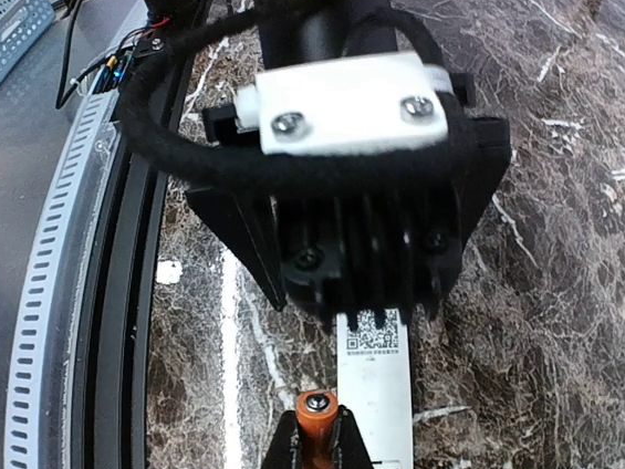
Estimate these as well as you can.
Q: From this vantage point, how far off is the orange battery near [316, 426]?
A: 3.3 inches
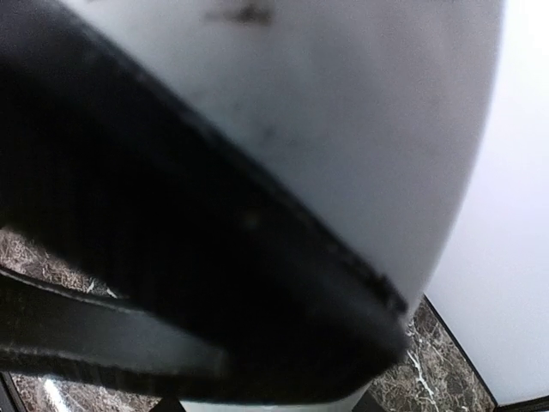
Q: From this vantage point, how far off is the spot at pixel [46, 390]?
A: 10.1 inches
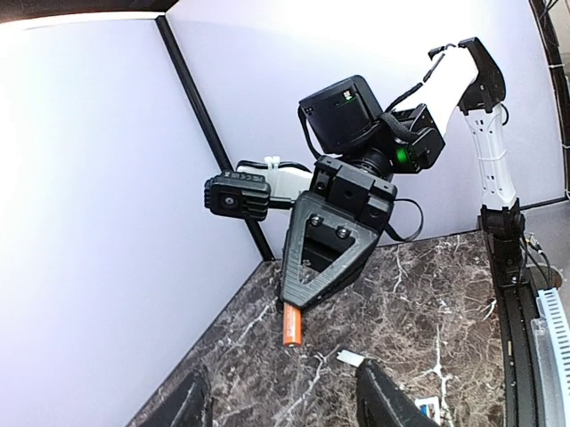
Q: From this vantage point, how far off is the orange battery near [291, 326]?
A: 6.8 inches
